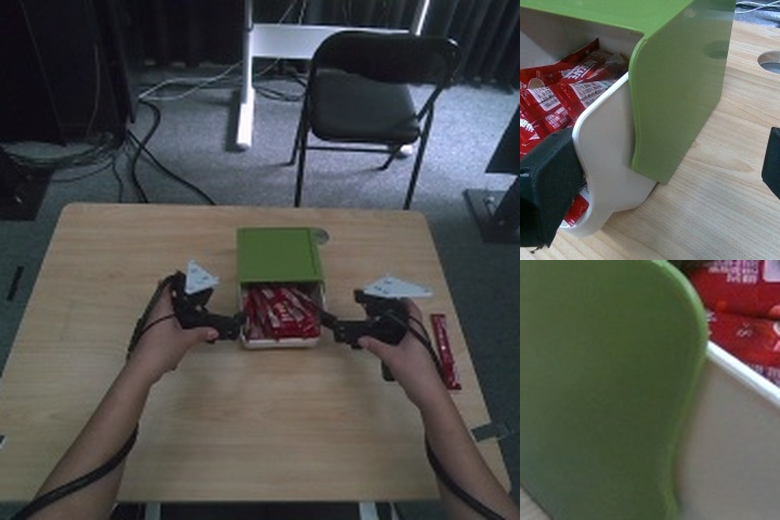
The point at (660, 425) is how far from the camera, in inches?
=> Approx. 4.3 in
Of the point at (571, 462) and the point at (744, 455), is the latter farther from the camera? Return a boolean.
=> False
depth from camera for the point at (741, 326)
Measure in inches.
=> Approx. 6.0 in
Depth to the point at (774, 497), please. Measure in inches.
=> Approx. 3.6 in
